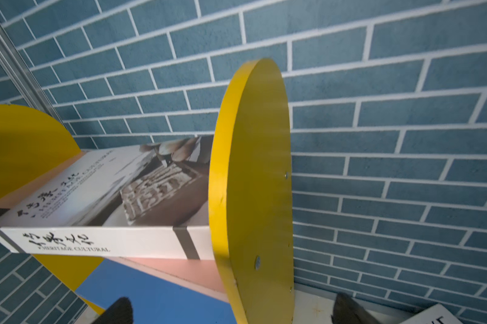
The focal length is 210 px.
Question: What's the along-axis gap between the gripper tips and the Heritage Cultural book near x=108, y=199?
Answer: 13.5 centimetres

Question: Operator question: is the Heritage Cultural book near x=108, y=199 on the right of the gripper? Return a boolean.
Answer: False

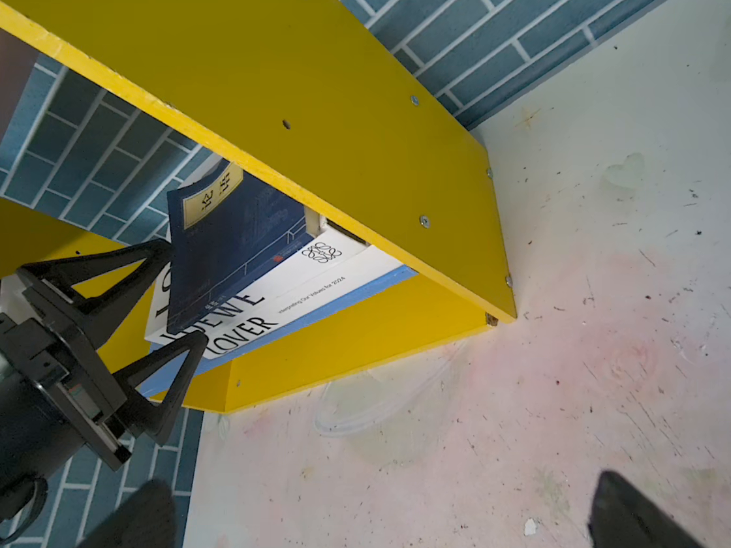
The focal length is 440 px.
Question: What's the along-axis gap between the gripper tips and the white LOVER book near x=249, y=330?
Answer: 28.6 centimetres

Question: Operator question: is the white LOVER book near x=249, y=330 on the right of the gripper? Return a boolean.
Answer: False

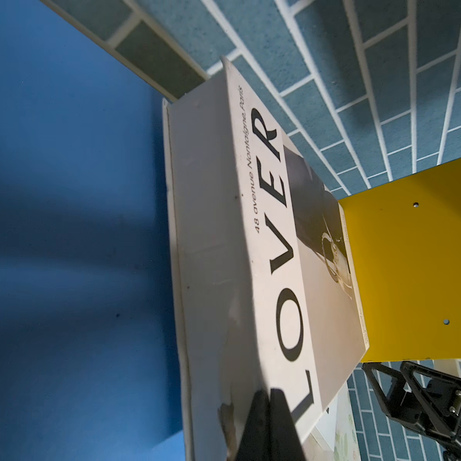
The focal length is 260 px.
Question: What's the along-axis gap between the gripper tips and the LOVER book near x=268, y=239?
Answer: 5.3 centimetres

